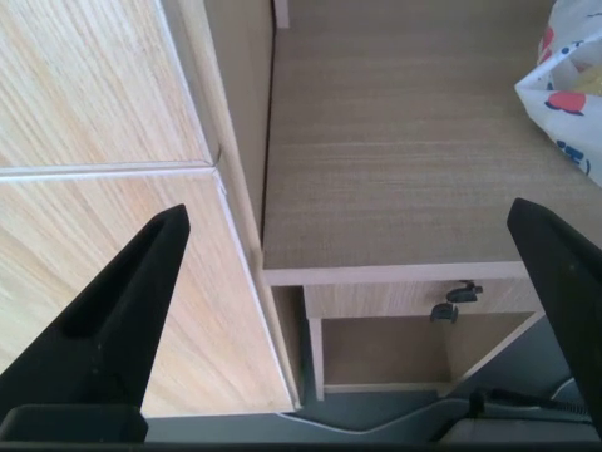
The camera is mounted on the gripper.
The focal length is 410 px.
As for the surface at [15, 268] and the surface at [62, 111], the farther away is the surface at [15, 268].
Along the optical axis, the surface at [472, 398] is offset behind the surface at [597, 199] by 554 mm.
The surface at [401, 222] is farther from the camera than the surface at [131, 137] by 126 mm.
In this image, the depth of the surface at [26, 416] is roughly 65 mm.
The 3D distance between the surface at [26, 416] and the surface at [15, 268] comes to 311 mm.
The vector from the surface at [472, 398] to the surface at [131, 137] has a length of 937 mm.
The straight-line distance between the surface at [401, 222] and the surface at [62, 111] is 249 mm.
